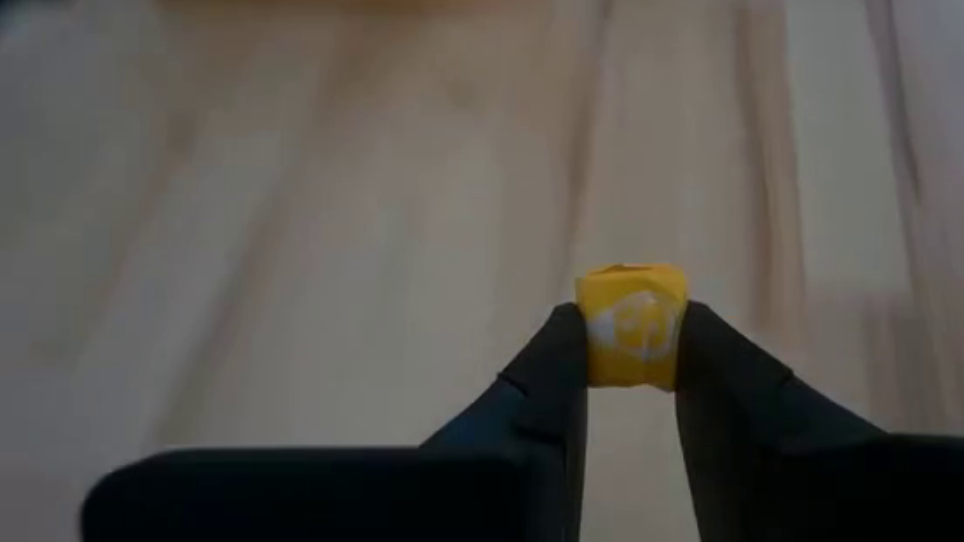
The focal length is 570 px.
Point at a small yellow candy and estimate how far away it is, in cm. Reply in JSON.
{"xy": [631, 328], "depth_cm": 9.7}
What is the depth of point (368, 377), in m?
0.21
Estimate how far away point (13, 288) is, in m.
0.23
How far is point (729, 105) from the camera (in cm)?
26.7
